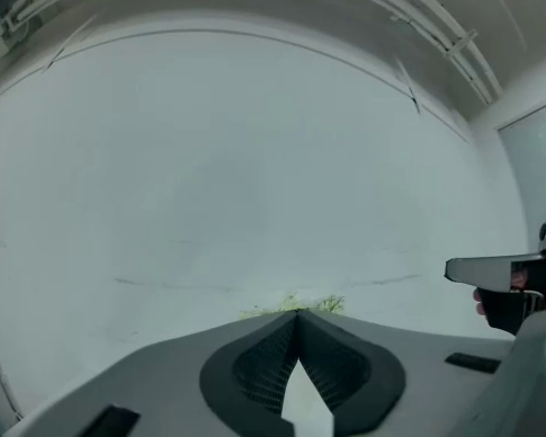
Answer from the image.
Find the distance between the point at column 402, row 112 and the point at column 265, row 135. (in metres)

~0.876 m

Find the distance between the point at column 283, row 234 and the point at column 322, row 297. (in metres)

~0.213 m

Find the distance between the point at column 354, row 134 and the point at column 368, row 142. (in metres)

~0.075 m

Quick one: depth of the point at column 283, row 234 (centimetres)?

~46.6 cm

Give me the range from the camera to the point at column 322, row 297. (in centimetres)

~44.0 cm

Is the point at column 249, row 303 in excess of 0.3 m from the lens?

yes

